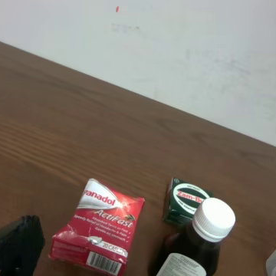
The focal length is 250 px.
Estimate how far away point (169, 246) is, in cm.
22.6
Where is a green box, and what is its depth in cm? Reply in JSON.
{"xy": [187, 201], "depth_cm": 32.6}
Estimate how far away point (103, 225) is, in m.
0.241
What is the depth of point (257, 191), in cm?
44.3
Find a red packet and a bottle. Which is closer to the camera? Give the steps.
Red packet: pixel (102, 225), depth ≈ 24.1 cm
Bottle: pixel (202, 238), depth ≈ 19.5 cm
Comparison: 19.5 < 24.1
Closer: bottle
